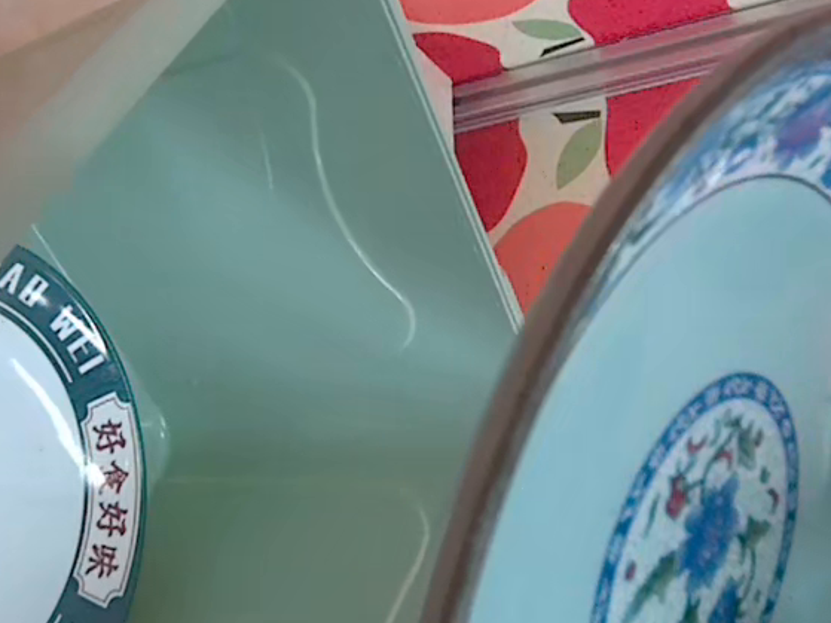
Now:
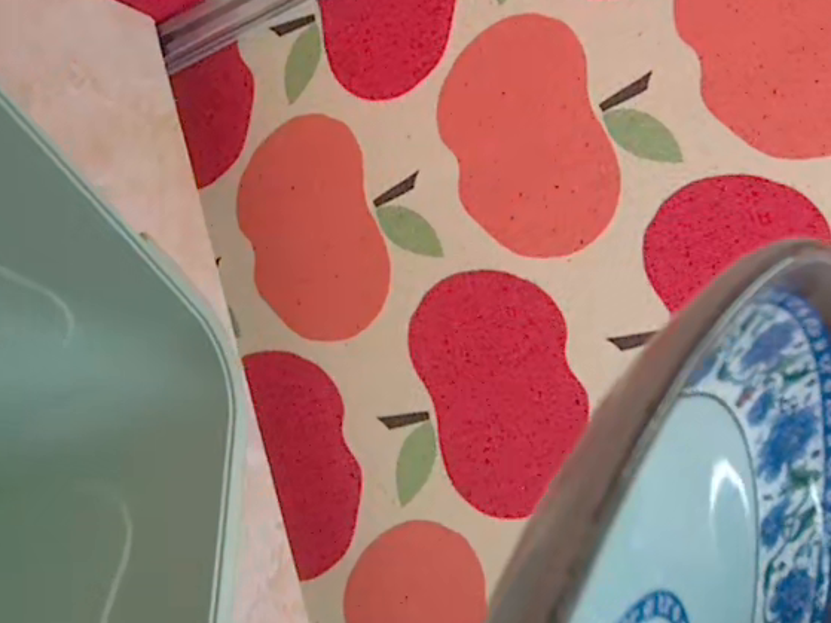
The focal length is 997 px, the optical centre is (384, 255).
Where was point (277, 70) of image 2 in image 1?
[552, 154]
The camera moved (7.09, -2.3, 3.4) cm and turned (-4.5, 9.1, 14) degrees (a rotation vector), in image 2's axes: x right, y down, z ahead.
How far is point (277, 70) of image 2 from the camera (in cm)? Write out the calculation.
In image 1: (552, 154)
Lens distortion: small, but non-square pixels can throw off triangulation
Depth ≈ 90.0 cm
